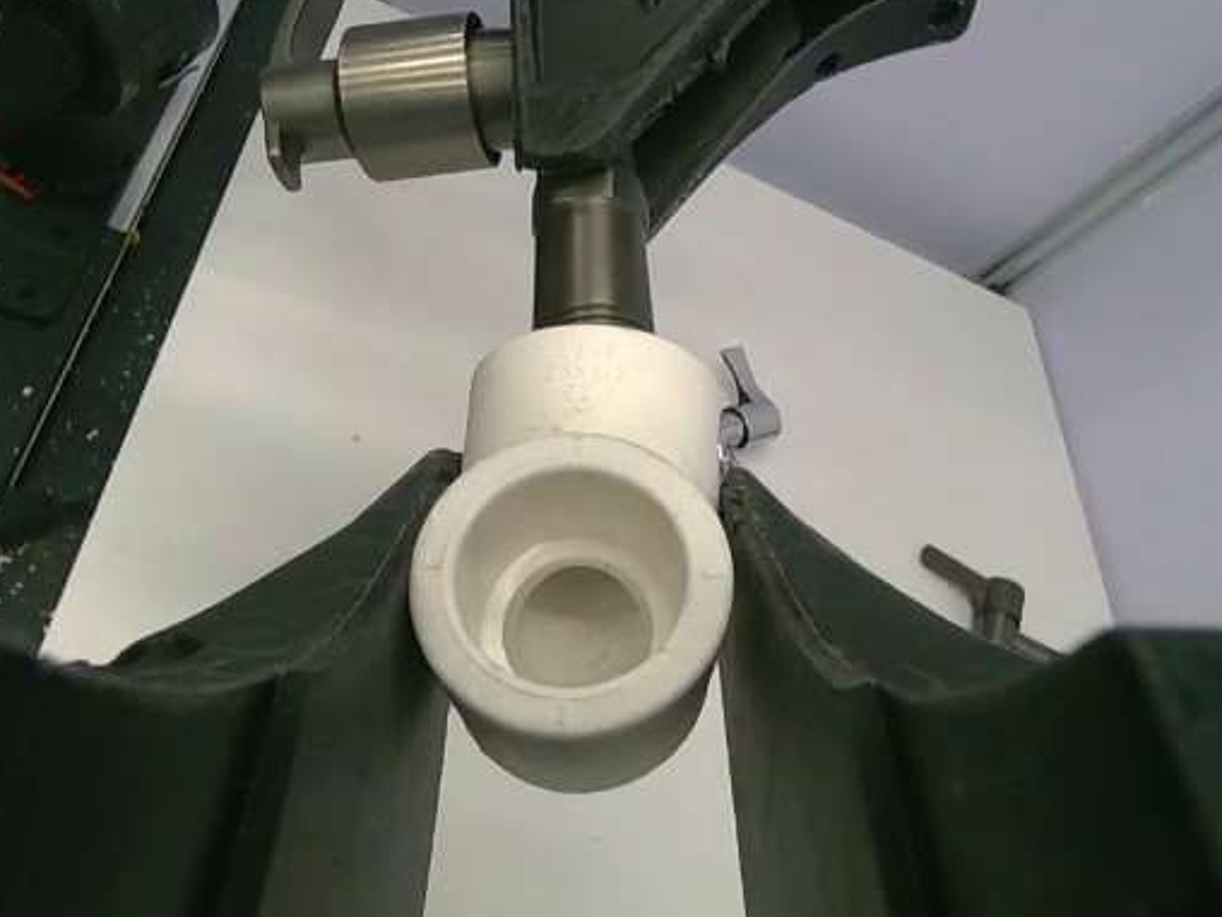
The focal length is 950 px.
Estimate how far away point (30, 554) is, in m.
0.388
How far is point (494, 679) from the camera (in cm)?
9.8
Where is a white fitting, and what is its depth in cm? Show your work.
Position in the image: (571, 588)
Endpoints: (571, 328), (571, 790)
Span in the image = 790 - 328 = 462 px
Physical span ~ 5.7 cm
Distance = focal length * physical span / span in the image = 950 * 5.7 / 462 = 11.7 cm
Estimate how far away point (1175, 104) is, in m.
0.781
